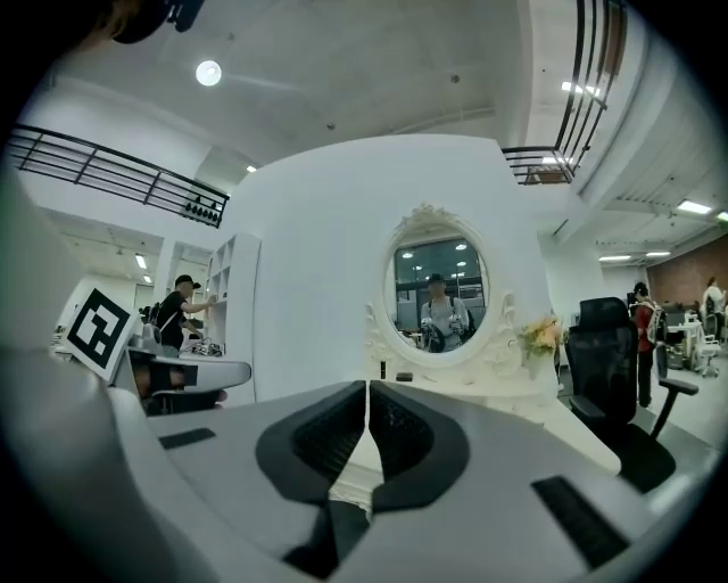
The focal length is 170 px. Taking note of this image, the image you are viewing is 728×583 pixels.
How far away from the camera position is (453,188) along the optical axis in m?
0.70

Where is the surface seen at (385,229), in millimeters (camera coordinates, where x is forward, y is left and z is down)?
(837, -94, -326)

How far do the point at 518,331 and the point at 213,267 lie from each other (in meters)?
2.65

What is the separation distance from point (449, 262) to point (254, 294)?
5.213 feet

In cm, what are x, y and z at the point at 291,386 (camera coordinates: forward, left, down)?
(104.2, 51.2, 63.6)

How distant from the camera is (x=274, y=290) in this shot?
1.26 meters

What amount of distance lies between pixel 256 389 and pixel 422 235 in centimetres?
175.0

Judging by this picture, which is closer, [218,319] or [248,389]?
[248,389]

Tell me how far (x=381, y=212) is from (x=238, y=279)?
132.5 centimetres

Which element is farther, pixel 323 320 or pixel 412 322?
pixel 323 320

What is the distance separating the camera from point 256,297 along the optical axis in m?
1.40

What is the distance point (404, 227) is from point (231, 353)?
1.59 m

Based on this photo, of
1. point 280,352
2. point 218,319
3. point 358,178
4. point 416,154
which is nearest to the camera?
point 416,154

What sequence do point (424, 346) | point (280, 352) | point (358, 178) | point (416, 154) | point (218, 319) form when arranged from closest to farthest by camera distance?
point (424, 346) → point (416, 154) → point (358, 178) → point (280, 352) → point (218, 319)

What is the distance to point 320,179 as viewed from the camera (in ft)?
3.97

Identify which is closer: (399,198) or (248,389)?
(399,198)

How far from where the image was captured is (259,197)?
179.6cm

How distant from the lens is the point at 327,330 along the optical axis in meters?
0.93

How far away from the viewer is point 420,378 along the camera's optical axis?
24.90 inches

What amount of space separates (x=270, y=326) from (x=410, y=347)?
3.572 ft

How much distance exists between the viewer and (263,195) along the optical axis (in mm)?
1753

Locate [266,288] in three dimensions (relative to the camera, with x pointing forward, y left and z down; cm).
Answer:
(133.2, 84.2, -4.3)

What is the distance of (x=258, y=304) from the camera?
136.8 cm
